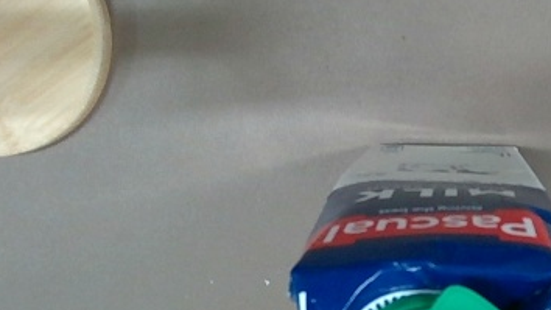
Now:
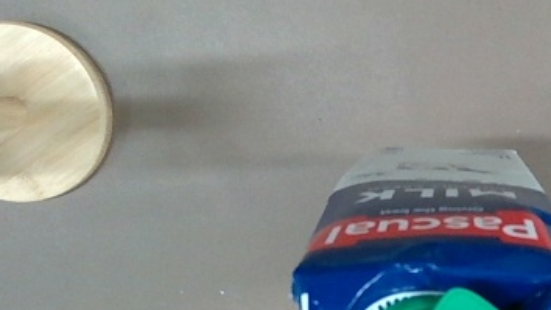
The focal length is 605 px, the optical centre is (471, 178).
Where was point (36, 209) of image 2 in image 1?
[10, 167]
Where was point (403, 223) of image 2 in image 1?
moved
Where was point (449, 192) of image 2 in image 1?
moved
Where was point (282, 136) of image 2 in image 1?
[348, 62]
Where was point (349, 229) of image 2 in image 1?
moved
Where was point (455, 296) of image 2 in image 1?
moved
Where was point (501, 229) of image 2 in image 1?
moved
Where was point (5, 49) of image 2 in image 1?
out of view
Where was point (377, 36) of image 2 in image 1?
out of view
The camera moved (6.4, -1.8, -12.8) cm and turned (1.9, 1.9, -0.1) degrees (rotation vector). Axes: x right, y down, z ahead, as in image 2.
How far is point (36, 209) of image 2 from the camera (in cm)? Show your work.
In image 1: (10, 167)
Lens distortion: too large to triangulate
Depth by eye: about 43.7 cm
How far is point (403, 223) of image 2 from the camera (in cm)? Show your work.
In image 1: it moved, so can't triangulate
Depth by eye: about 13.4 cm
